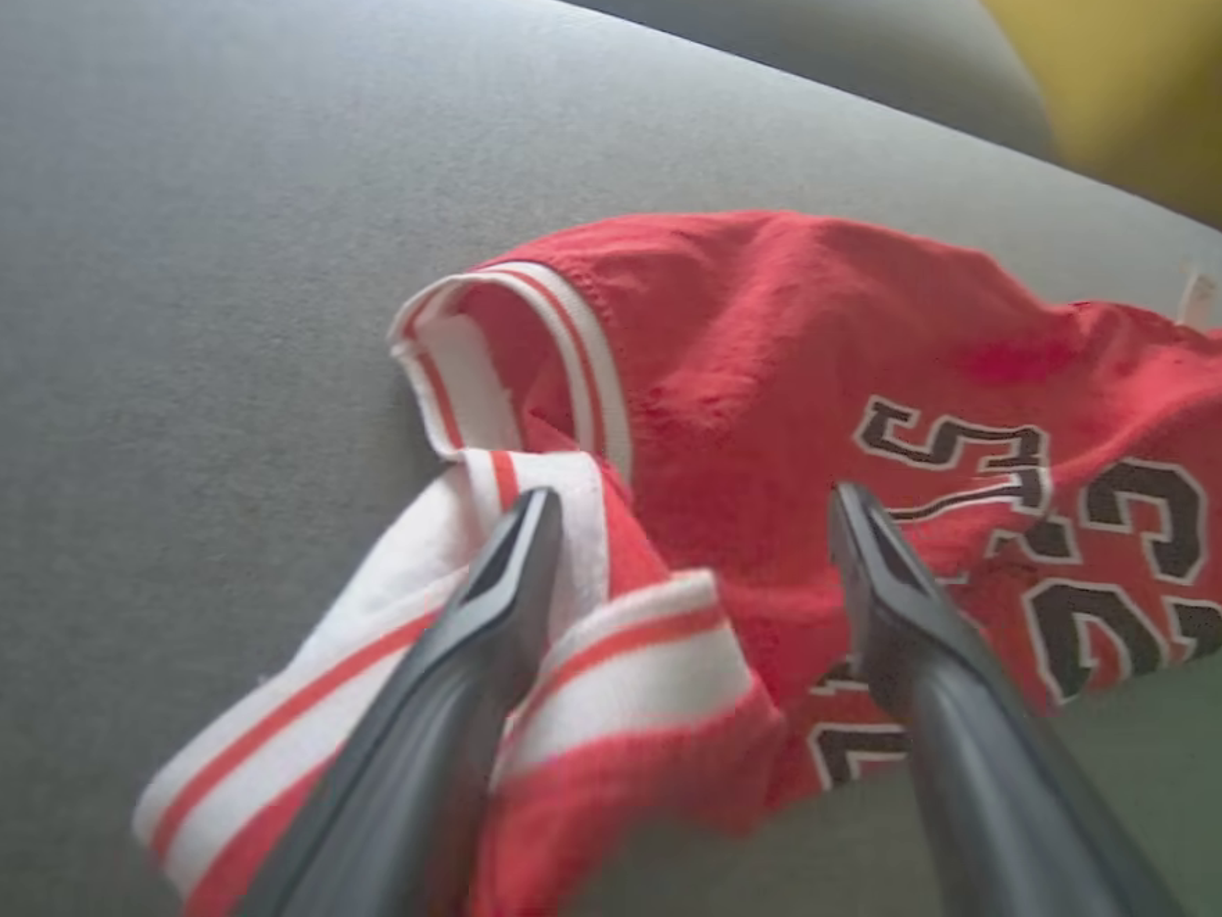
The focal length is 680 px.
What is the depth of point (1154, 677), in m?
0.23
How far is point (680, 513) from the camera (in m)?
0.17
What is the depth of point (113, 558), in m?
0.15
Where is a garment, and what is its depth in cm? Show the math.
Position in the image: (724, 360)
Edges: (629, 218), (813, 792)
Size in pixels = sqrt((813 - 629)^2 + (792 - 218)^2) = 603 px
Real size ≈ 15.9 cm
Depth = focal length * real size / size in pixels = 680 * 15.9 / 603 = 17.9 cm
